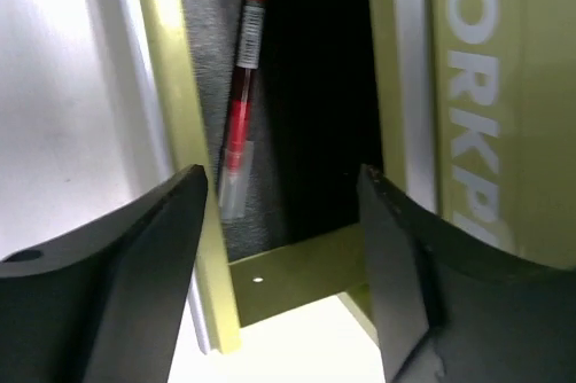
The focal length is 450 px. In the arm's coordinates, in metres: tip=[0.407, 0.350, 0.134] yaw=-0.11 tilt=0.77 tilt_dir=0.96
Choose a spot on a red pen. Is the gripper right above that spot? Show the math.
Red pen: at (233, 184)
Going straight down, the gripper lands at: (208, 114)
Offset right in the picture ~ 0.009 m
Offset up in the picture ~ -0.038 m
Picture right, in the arm's axes = (cos(yaw), sin(yaw)) = (cos(-0.11), sin(-0.11)) = (0.994, -0.110)
Picture up, in the arm's axes = (-sin(yaw), cos(yaw)) = (0.110, 0.994)
Move = offset right * picture right + offset up * picture up = 0.009 * (0.994, -0.110) + (-0.038) * (0.110, 0.994) = (0.005, -0.039) m
Goal = tip + move = (0.407, 0.350) + (0.005, -0.039) = (0.412, 0.311) m
Distance to move = sqrt(0.005**2 + (-0.039)**2) = 0.039 m
Lined up (within 0.02 m)? 0.039 >= 0.02, so no
